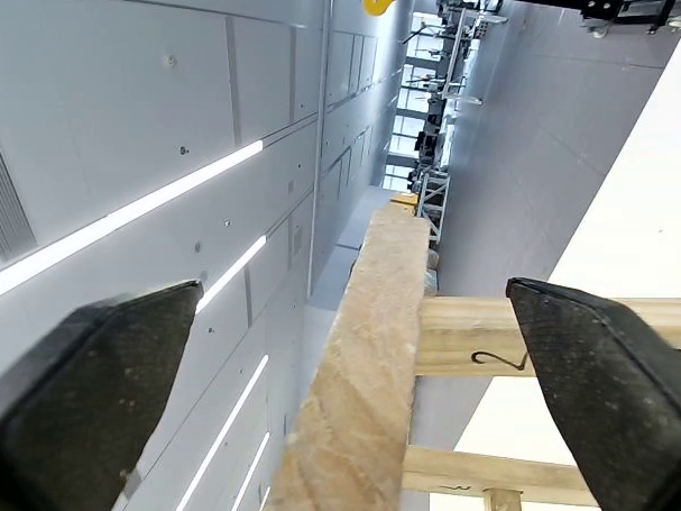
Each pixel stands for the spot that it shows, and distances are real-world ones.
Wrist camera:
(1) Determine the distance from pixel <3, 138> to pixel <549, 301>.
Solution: about 2130 mm
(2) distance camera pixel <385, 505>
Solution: about 65 mm
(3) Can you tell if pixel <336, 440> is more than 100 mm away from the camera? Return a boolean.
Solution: false
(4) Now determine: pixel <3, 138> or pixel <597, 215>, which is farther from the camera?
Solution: pixel <3, 138>
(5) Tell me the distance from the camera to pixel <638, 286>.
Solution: about 293 mm
